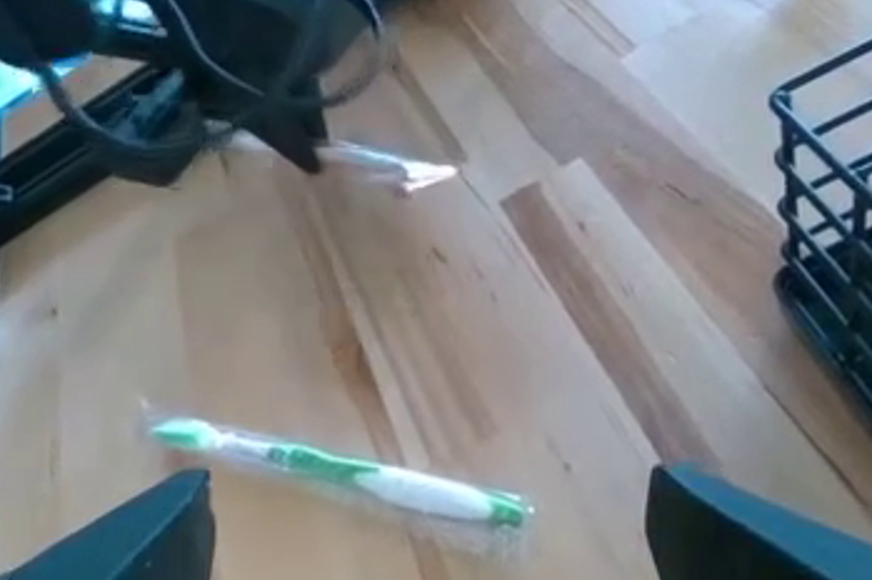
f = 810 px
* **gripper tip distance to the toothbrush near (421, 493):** 211 millimetres
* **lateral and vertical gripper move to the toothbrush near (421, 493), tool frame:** right by 10 millimetres, down by 106 millimetres
